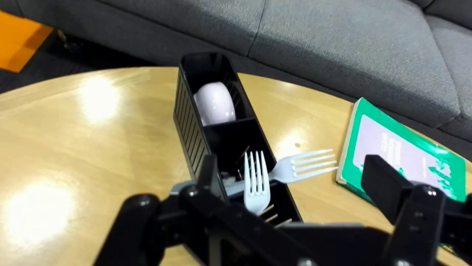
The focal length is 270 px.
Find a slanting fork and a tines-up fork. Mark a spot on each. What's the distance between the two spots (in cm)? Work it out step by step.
Slanting fork: pixel (289, 170), depth ≈ 24.9 cm
Tines-up fork: pixel (256, 197), depth ≈ 23.8 cm
Difference in the image plane ≈ 3.9 cm
Depth difference = 24.9 − 23.8 = 1.1 cm
Distance = √(difference in the image plane² + depth difference²) = √(3.9² + 1.1²) = 4.1 cm
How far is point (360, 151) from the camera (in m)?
0.47
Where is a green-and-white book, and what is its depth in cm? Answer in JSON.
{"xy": [409, 146], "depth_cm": 51.9}
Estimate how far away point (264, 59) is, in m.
0.89
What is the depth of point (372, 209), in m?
0.42
